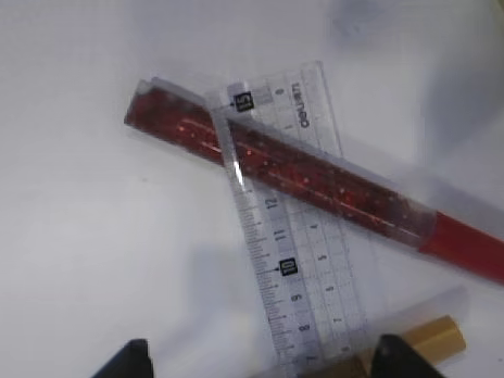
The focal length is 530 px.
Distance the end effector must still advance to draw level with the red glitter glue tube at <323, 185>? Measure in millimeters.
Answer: 54
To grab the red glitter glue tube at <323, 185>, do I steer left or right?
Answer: right
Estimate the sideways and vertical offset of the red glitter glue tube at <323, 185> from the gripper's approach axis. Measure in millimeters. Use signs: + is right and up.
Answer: (20, 22)
